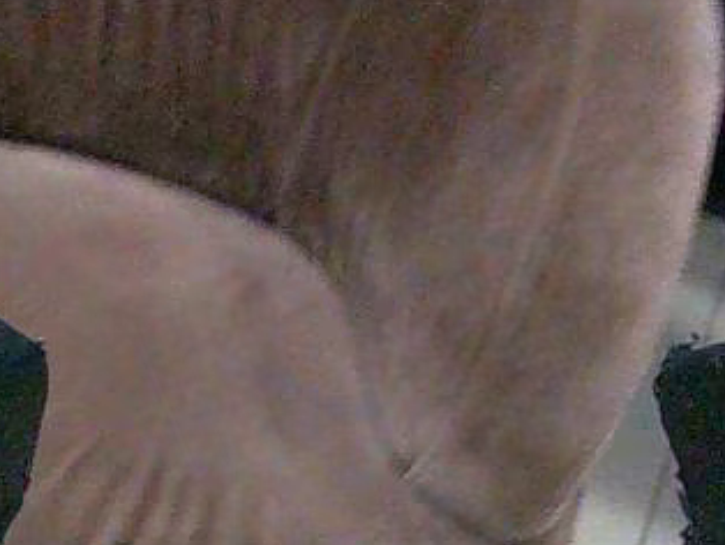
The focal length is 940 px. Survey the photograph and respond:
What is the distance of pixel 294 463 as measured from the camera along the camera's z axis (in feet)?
1.783

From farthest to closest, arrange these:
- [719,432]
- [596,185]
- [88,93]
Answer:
[88,93] → [596,185] → [719,432]

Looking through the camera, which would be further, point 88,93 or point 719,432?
point 88,93

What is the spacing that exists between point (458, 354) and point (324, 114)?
0.728ft

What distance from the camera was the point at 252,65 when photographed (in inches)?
25.93

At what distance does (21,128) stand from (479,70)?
41.9 centimetres

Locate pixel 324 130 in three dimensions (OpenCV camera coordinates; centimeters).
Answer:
(-2.7, -9.6, 63.8)

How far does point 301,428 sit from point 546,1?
27.9 cm

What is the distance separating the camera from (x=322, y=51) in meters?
0.627

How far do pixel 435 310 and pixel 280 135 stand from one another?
8.88 inches

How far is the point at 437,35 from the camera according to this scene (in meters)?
0.545

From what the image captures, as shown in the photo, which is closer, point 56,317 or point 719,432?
point 719,432

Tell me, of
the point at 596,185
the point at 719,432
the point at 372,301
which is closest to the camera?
the point at 719,432

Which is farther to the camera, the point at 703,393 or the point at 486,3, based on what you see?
the point at 486,3

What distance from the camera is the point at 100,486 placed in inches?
19.52

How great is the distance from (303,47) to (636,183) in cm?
27.0

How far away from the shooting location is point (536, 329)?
1.513 feet

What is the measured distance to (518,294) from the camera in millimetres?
464

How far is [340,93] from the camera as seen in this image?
2.037ft

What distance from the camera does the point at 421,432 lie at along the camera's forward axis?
0.526 metres

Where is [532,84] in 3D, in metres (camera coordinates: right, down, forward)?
(0.084, -0.095, 0.482)

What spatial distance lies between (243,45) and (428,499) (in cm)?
33.4

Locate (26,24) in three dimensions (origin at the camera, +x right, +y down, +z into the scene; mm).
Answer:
(-258, -190, 699)
